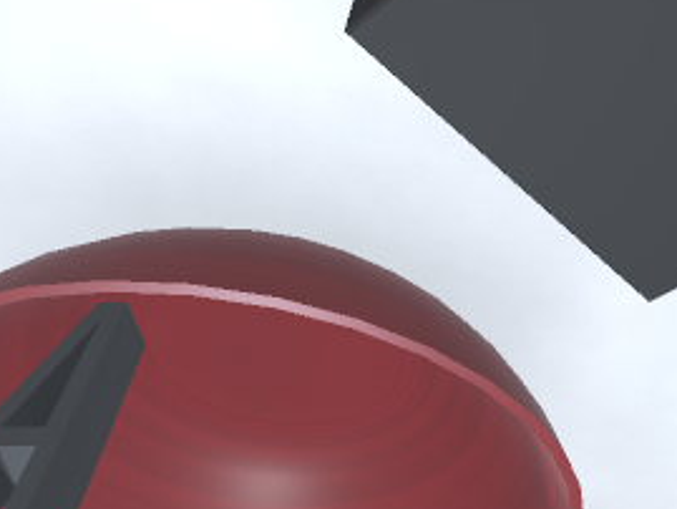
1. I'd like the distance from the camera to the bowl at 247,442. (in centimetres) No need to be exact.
~28 centimetres.
